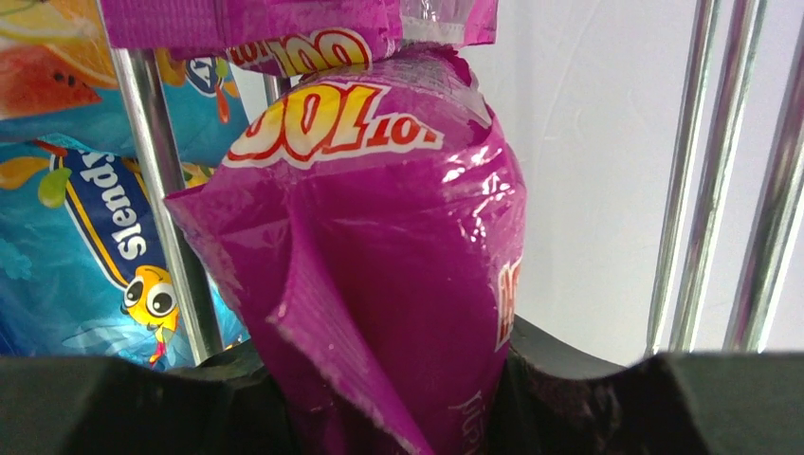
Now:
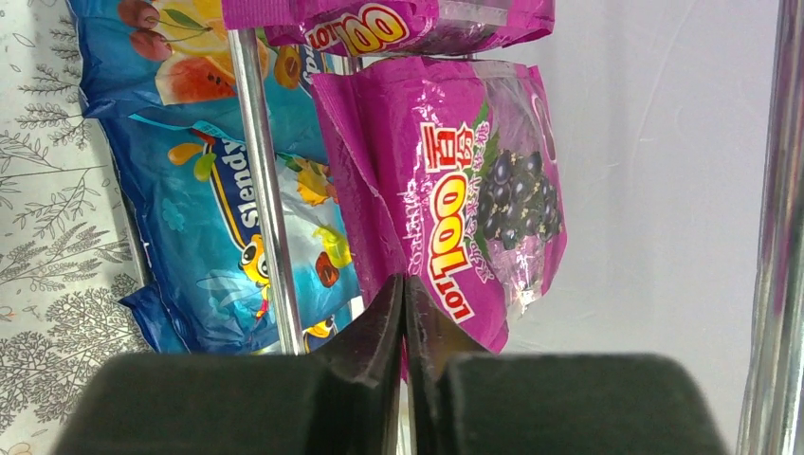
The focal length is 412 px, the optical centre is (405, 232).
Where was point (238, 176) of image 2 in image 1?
[108, 196]
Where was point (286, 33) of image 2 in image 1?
[204, 51]
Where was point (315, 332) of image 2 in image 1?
hidden
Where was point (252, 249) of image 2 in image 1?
[138, 286]
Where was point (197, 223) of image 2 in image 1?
[53, 264]
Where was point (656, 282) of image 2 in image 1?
[556, 268]
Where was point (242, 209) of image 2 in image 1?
[118, 237]
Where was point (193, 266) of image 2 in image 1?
[54, 322]
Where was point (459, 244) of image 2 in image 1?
hidden
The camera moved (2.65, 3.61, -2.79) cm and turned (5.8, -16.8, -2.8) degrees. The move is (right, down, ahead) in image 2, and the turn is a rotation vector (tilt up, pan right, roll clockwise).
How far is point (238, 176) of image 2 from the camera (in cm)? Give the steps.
Same point in image 1: (108, 196)
Lens distortion: small
With the camera's turn undone = (108, 196) rotated by (-5.8, 16.8, 2.8) degrees = (265, 231)
Shift in y = 231 − 176 = 55 px
Pixels from centre = 231 − 232 = -1 px
Depth = (focal length × move down − pixels from centre × move ahead) / shift = (412 × 3.61 − (-1) × (-2.79)) / 55 = (1487.32 − 2.79) / 55 = 1484.53 / 55 = 27.0 cm
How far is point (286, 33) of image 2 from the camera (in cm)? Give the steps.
Same point in image 1: (204, 51)
Lens distortion: small
With the camera's turn undone = (204, 51) rotated by (-5.8, 16.8, 2.8) degrees = (349, 106)
Shift in y = 106 − 33 = 73 px
Pixels from centre = 106 − 232 = -126 px
Depth = (focal length × move down − pixels from centre × move ahead) / shift = (412 × 3.61 − (-126) × (-2.79)) / 73 = (1487.32 − 351.54) / 73 = 1135.78 / 73 = 15.6 cm
